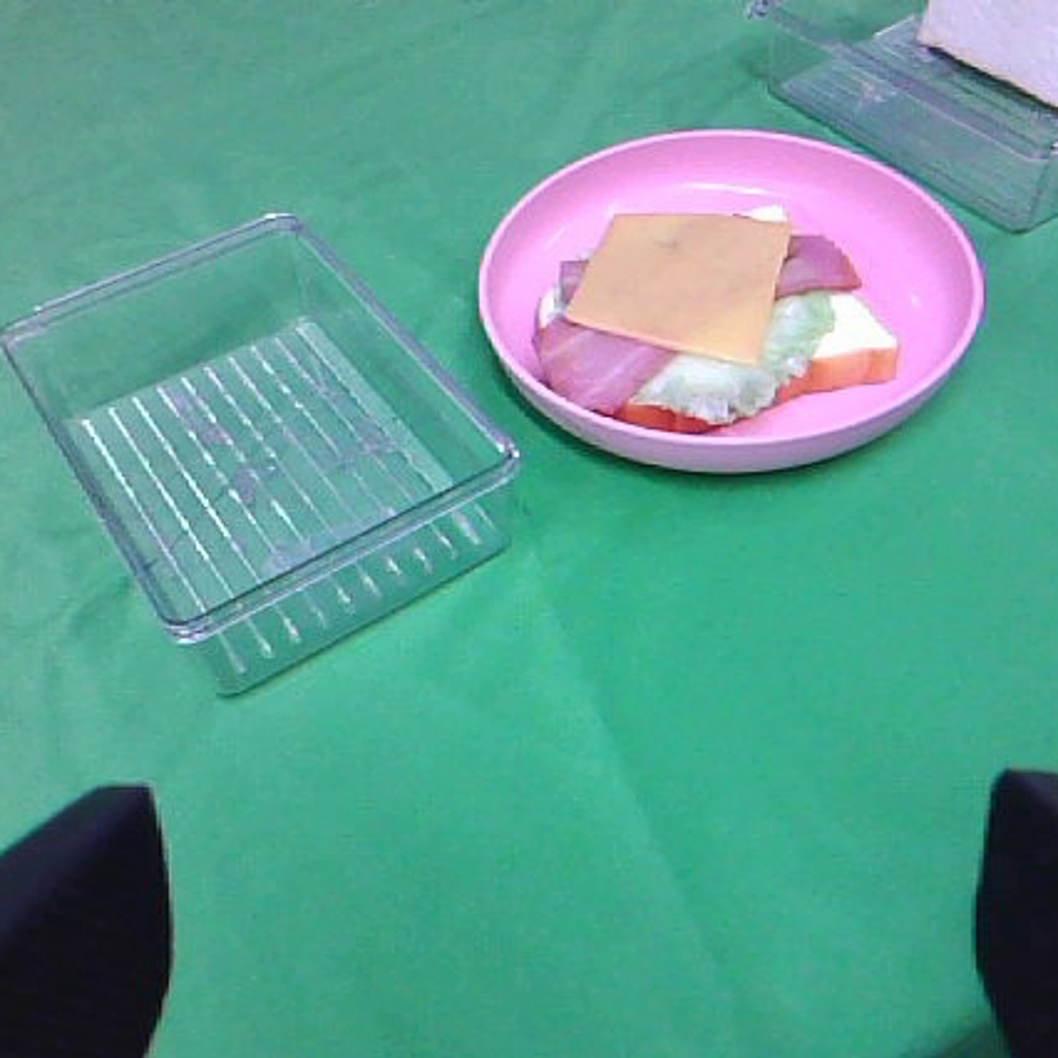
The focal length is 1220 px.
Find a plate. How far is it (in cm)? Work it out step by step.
Position in the image: (907, 247)
Endpoints: (480, 300), (982, 300)
Size in pixels = 982 − 480 = 502 px
Physical size ≈ 20.7 cm
Distance from the camera = focal length × physical size ÷ size in pixels = 1220 × 20.7 ÷ 502 = 50.3 cm
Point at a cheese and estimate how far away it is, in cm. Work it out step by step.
Position in the image: (686, 284)
Endpoints: (597, 251), (772, 297)
Size in pixels = √((772 − 597)² + (297 − 251)²) = 181 px
Physical size ≈ 7.8 cm
Distance from the camera = focal length × physical size ÷ size in pixels = 1220 × 7.8 ÷ 181 = 52.6 cm
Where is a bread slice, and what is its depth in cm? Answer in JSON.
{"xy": [1051, 48], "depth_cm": 62.5}
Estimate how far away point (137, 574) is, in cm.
40.5
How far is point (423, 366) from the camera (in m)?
0.47
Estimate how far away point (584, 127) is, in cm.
65.6
